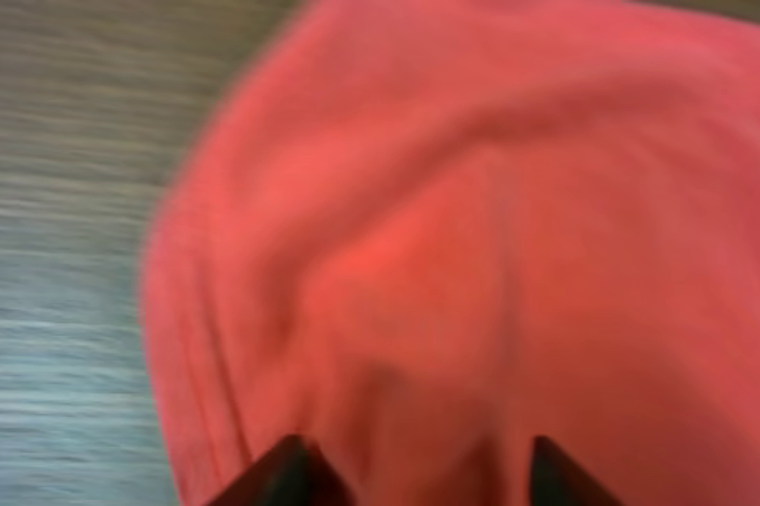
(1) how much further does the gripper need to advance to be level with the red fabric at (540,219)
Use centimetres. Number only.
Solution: 5.5
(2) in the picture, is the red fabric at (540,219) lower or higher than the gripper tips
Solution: higher
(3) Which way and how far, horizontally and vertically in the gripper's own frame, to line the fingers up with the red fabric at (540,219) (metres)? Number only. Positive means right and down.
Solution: (0.032, -0.029)
